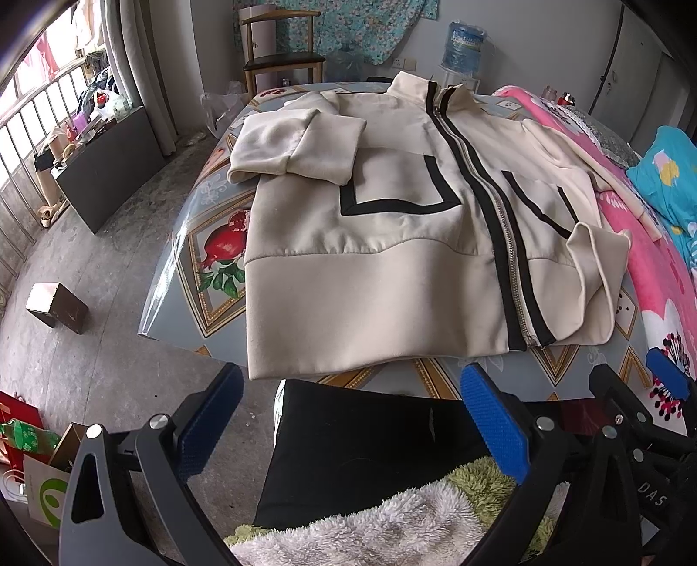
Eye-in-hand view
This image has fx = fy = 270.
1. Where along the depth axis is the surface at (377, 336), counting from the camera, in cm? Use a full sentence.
As far as I can tell, the surface at (377, 336) is 16.8 centimeters from the camera.
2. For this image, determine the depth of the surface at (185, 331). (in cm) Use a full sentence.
The range from the camera to the surface at (185, 331) is 18.1 centimeters.
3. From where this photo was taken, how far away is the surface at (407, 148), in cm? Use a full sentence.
In this image, the depth of the surface at (407, 148) is roughly 29.4 centimeters.
